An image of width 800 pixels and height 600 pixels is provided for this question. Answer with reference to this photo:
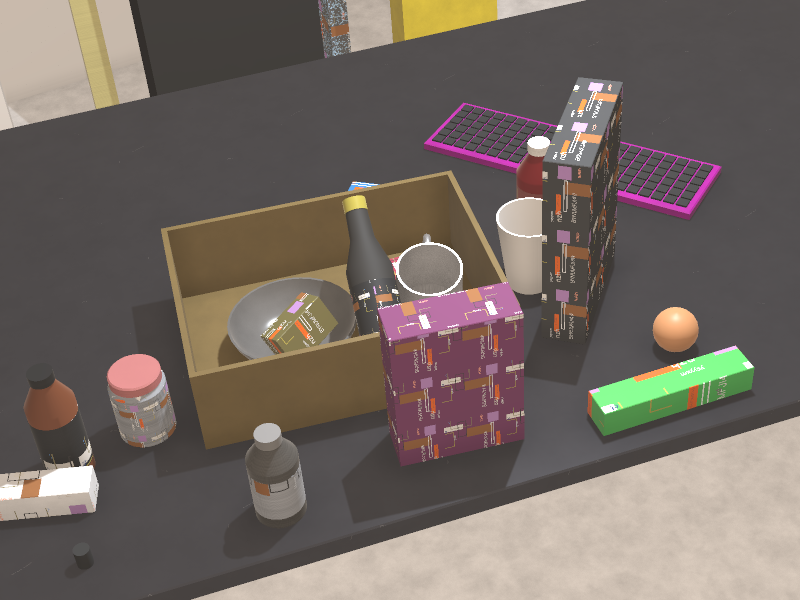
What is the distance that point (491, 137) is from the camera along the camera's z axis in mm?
2041

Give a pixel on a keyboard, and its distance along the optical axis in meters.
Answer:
(638,164), 1.960 meters

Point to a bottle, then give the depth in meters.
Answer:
(56, 421), 1.497 meters

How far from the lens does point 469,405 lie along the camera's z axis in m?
1.513

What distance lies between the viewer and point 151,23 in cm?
304.0

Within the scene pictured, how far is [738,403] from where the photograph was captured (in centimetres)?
159.4

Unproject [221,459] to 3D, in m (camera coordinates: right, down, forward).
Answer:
(-0.214, 0.191, 1.579)

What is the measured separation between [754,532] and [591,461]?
1199 mm

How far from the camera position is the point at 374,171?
6.631 ft

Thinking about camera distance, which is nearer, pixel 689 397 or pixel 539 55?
pixel 689 397

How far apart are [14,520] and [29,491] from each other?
4.5 cm

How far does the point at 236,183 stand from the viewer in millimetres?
2021

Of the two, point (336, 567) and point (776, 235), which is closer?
point (776, 235)

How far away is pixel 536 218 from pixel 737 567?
3.597 ft

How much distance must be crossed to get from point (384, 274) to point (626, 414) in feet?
1.123

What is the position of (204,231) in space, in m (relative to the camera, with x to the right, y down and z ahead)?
(-0.260, -0.091, 1.752)

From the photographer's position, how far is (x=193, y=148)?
210.4 centimetres

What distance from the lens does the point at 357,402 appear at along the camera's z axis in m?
1.608

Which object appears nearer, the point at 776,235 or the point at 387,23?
the point at 776,235
